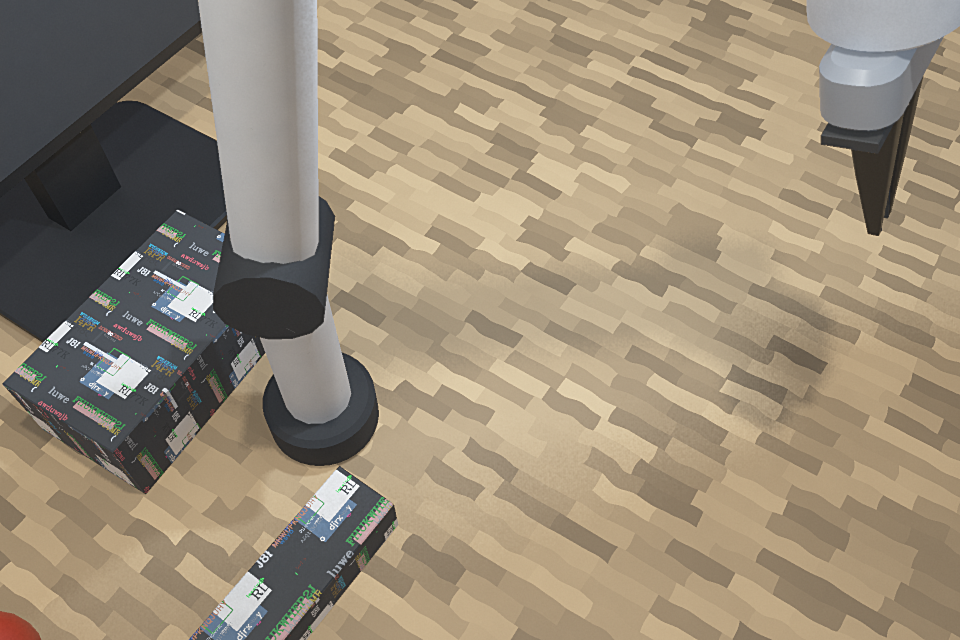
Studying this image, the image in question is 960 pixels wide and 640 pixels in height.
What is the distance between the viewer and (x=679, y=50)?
84.3 centimetres

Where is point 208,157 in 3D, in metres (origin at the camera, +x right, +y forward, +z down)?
(-0.226, 0.755, -0.135)

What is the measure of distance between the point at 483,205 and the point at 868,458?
34.4 cm

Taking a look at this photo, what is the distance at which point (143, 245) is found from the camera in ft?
2.077

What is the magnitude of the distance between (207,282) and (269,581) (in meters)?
0.207

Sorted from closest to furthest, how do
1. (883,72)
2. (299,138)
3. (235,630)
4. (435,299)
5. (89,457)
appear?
(883,72), (299,138), (235,630), (89,457), (435,299)

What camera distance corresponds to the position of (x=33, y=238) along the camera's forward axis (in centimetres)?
70.8

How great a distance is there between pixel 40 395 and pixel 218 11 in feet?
1.119

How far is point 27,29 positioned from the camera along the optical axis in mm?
585

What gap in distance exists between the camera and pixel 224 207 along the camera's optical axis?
725 millimetres

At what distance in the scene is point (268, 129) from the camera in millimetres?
371

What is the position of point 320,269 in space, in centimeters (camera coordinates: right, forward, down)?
(-8.2, 46.5, -2.6)

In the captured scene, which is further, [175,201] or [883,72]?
[175,201]

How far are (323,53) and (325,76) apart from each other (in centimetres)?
3.1

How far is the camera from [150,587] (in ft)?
1.861

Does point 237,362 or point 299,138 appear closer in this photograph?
point 299,138

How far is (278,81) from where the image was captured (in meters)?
0.352

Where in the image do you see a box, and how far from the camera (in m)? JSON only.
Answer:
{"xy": [140, 358], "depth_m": 0.582}
